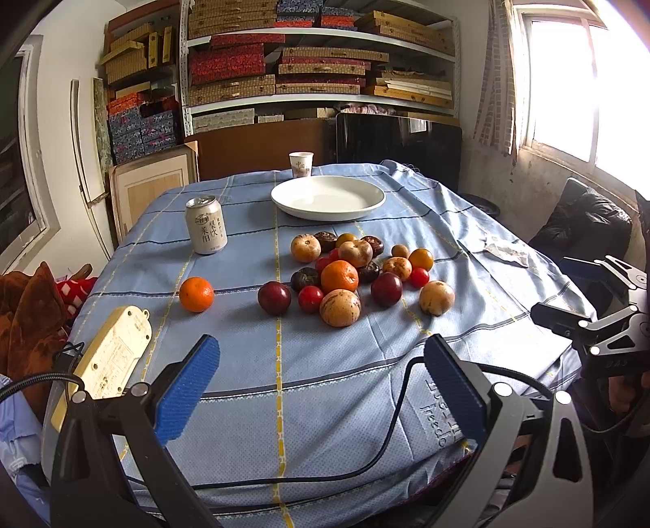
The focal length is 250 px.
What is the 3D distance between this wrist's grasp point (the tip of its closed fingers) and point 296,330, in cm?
14.5

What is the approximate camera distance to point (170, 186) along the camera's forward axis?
4.123ft

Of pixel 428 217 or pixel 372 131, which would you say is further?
pixel 372 131

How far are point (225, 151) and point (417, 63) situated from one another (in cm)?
168.3

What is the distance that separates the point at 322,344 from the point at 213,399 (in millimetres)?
123

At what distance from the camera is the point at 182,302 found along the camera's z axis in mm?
276

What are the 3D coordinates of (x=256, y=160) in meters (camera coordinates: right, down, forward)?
(-0.399, -0.661, 1.403)

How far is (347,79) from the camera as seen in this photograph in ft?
4.16

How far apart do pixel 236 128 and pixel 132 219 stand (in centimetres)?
87.4

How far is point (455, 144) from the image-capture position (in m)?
1.48

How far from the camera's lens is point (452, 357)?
0.08 meters

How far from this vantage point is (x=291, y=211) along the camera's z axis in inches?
18.52

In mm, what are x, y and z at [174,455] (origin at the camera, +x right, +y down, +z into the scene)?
(-122, 156, 136)

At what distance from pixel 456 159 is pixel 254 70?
1.50m

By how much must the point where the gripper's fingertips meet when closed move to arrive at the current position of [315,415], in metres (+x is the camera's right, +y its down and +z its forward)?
(-0.005, 0.084, 0.046)

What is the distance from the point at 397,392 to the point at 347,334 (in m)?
0.09

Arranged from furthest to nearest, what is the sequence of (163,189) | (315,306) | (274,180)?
(163,189), (274,180), (315,306)

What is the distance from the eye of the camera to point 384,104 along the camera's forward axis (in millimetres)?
1453

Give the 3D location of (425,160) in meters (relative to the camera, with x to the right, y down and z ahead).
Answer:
(0.726, -0.748, 1.518)

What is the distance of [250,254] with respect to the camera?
1.327 ft

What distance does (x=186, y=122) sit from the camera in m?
1.18

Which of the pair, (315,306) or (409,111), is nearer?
(315,306)

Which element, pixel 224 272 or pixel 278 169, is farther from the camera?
pixel 278 169

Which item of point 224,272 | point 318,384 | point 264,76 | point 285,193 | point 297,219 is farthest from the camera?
point 264,76

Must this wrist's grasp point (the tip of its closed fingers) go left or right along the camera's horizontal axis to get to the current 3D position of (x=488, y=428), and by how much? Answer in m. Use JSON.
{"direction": "right", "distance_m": 0.046}

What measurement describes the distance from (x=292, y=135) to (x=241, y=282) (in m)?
1.32

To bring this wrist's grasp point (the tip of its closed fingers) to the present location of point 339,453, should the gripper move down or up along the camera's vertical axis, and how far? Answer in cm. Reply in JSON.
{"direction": "down", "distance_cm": 10.0}
